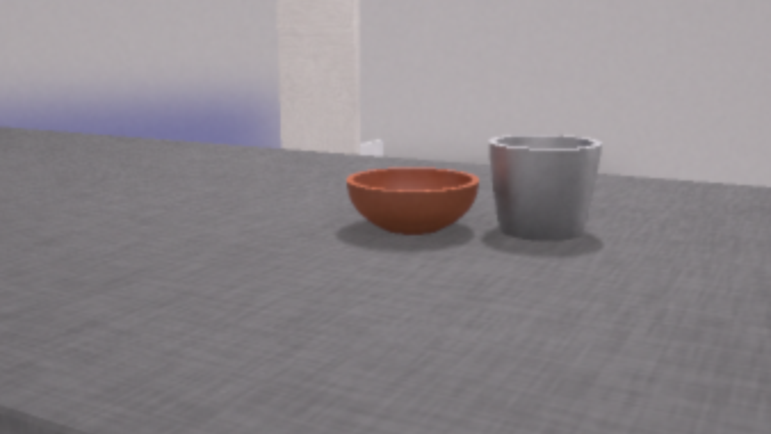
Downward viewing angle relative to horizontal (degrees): 13
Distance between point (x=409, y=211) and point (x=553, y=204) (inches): 3.7
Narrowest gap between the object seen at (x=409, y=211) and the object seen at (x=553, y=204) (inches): 0.3
